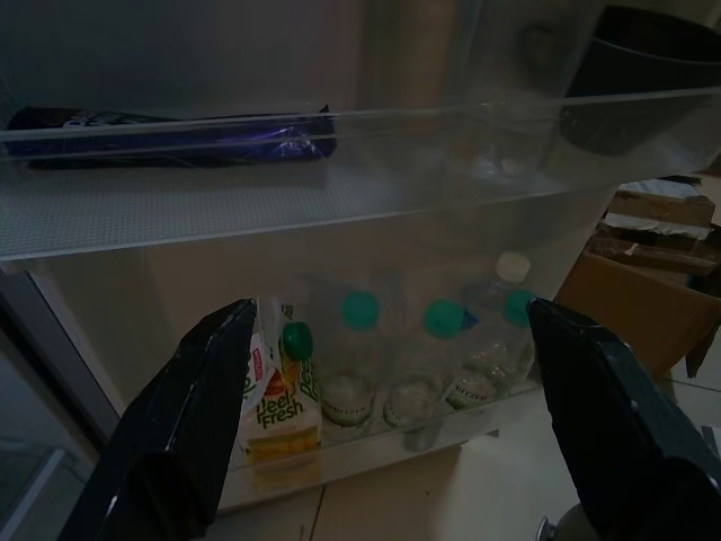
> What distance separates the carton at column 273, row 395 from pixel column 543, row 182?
About 9.4 inches
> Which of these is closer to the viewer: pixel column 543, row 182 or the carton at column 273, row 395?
Pixel column 543, row 182
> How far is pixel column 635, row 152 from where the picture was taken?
About 10.9 inches
